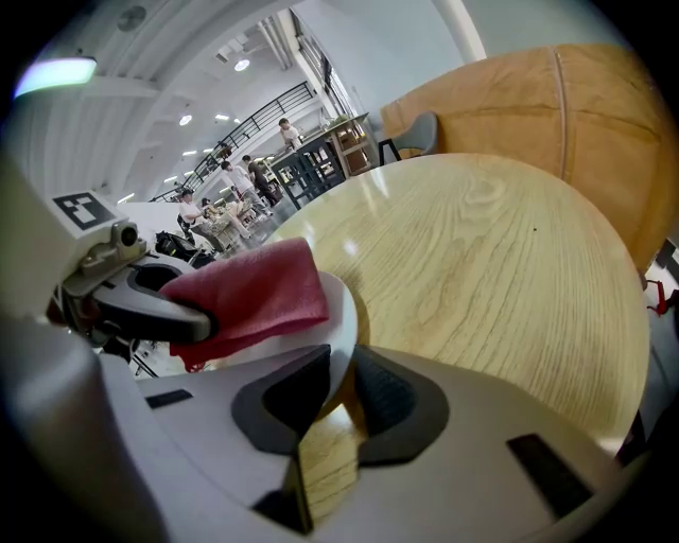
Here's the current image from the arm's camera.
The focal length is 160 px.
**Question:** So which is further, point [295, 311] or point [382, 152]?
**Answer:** Point [382, 152]

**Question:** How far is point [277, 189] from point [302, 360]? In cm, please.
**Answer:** Approx. 420.0 cm

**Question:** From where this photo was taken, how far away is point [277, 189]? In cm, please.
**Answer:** Approx. 350.5 cm

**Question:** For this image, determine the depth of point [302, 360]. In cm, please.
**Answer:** Approx. 8.4 cm

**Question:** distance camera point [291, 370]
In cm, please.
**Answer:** Approx. 7.0 cm

